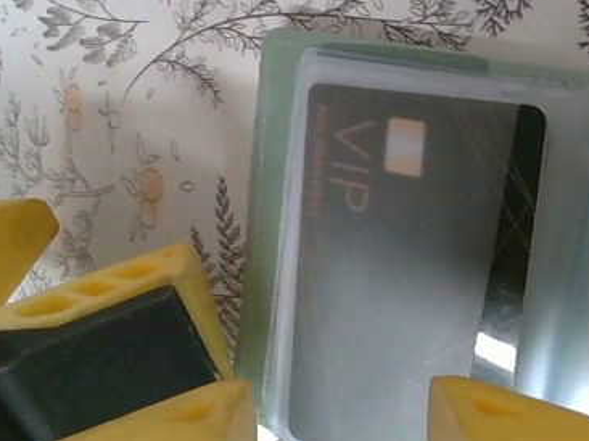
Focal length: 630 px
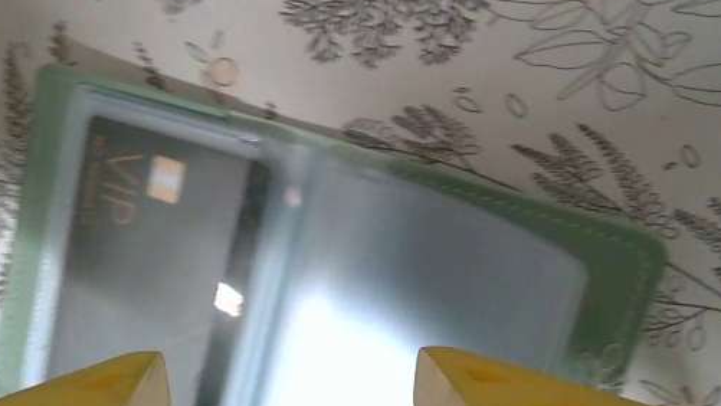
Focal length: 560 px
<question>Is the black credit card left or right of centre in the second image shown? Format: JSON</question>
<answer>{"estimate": "left"}</answer>
